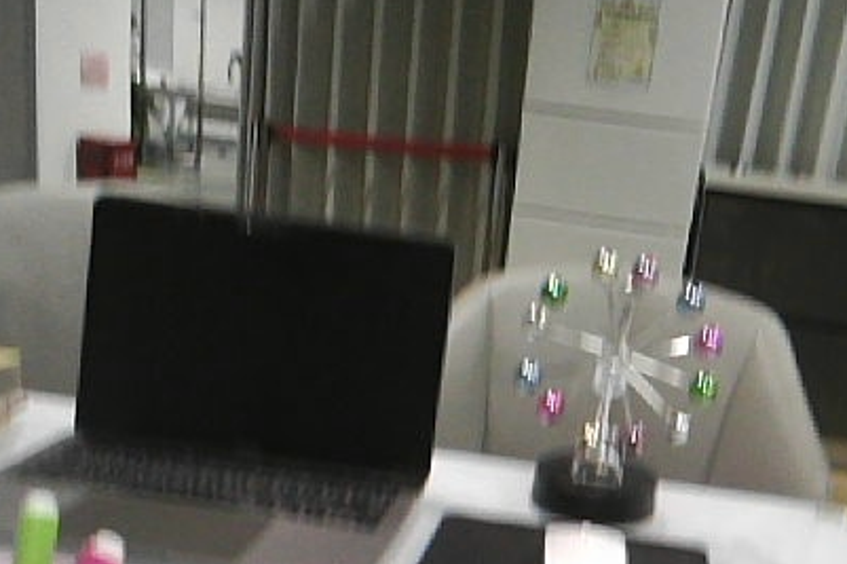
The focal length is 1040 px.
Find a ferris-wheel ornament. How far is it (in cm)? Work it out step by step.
Position in the image: (626, 379)
Edges: (517, 371), (711, 401)
Apparent size = √((711 - 517)² + (401 - 371)²) = 196 px
True size ≈ 16.1 cm
Distance = focal length · true size / apparent size = 1040 · 16.1 / 196 = 85.4 cm
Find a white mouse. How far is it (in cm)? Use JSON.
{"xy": [584, 552], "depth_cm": 72.8}
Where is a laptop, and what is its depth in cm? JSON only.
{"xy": [256, 400], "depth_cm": 86.5}
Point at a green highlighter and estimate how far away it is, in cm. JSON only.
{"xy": [41, 516], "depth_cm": 45.4}
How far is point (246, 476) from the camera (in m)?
0.826
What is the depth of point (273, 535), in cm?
72.6
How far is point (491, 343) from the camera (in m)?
1.127
